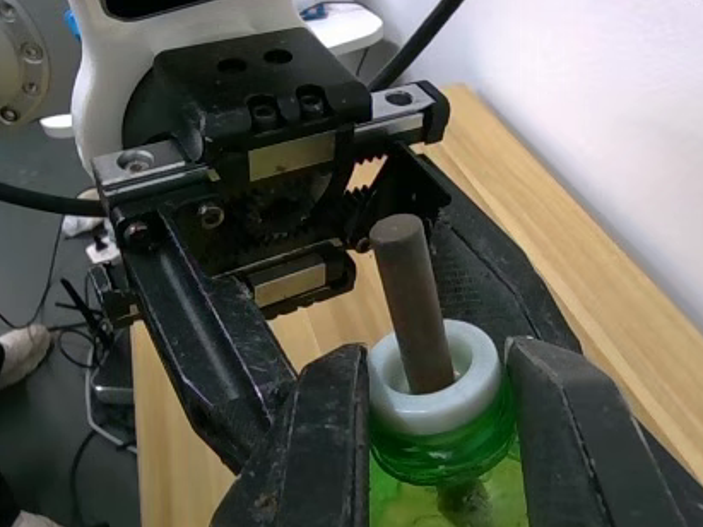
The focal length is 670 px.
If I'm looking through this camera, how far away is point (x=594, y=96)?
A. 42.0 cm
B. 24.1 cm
A.
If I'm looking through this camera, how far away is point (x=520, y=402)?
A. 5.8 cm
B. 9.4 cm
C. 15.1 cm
B.
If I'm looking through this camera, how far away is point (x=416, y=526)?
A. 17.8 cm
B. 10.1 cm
B.
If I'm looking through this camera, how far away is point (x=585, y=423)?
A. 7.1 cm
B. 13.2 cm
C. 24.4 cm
A.
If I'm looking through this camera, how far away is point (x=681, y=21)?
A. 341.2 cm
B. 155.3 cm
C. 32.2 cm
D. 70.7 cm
C.
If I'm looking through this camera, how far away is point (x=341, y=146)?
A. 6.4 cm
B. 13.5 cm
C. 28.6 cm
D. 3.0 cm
B.
